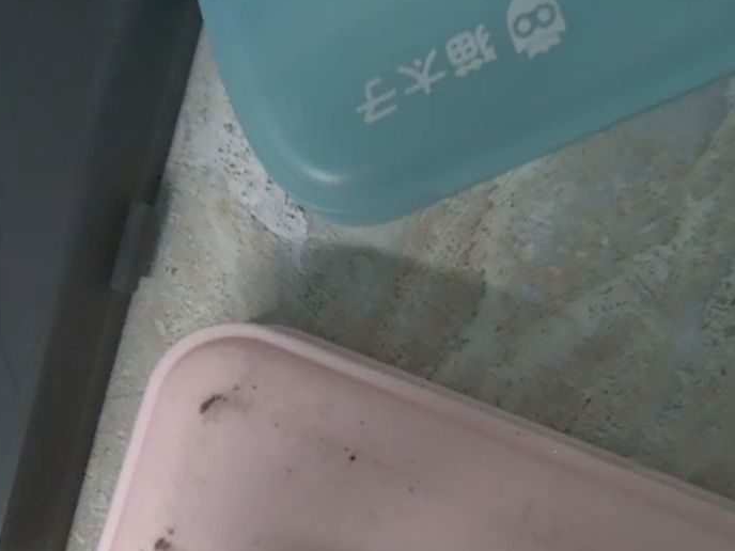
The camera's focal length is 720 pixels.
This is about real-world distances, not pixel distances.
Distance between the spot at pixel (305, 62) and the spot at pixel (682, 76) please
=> 6.6 centimeters.
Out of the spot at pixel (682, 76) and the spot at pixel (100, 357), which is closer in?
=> The spot at pixel (682, 76).
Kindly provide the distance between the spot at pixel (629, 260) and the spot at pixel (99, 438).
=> 12.1 centimeters.
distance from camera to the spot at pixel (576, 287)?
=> 14.6 centimeters.
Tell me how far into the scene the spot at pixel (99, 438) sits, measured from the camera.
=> 16.2 centimeters.
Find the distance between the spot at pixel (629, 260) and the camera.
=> 14.5 centimeters.
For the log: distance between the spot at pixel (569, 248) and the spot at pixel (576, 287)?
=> 0.7 centimeters.
